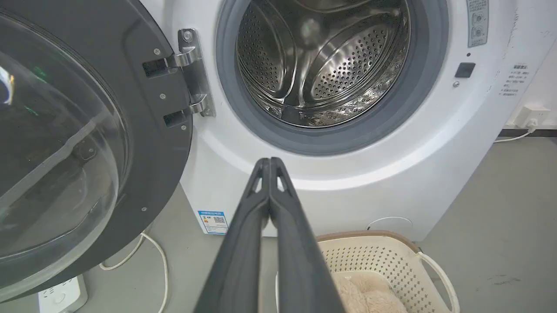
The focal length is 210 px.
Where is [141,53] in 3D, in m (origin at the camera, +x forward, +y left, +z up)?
(0.253, 0.161, 0.118)

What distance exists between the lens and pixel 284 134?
0.426 metres

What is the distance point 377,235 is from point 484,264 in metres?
0.356

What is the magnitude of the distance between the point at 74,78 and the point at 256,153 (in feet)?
0.951

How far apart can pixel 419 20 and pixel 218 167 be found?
41.4 centimetres

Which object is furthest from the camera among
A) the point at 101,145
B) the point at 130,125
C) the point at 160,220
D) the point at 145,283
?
the point at 160,220

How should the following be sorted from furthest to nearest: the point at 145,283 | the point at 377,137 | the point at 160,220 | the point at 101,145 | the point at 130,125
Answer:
the point at 160,220 → the point at 145,283 → the point at 377,137 → the point at 130,125 → the point at 101,145

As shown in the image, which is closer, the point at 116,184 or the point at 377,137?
the point at 116,184

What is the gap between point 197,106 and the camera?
344mm

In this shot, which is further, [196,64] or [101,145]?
[196,64]

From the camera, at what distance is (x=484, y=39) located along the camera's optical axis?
0.275 m

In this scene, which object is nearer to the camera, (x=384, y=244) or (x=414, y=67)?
(x=414, y=67)

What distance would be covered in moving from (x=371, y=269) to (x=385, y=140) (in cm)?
34.0

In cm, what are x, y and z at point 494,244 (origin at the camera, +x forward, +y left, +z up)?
(56.3, -62.5, -26.6)

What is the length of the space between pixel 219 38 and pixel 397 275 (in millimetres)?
599

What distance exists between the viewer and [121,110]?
0.266 m

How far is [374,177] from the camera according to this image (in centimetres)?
43.0

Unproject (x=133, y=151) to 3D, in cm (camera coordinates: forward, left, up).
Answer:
(29.8, 19.9, 0.0)

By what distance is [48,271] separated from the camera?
0.748 ft

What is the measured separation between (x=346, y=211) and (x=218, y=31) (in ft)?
1.452

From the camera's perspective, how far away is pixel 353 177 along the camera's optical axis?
446 millimetres

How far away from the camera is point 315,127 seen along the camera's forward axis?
18.65 inches

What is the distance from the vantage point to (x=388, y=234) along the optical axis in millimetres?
455
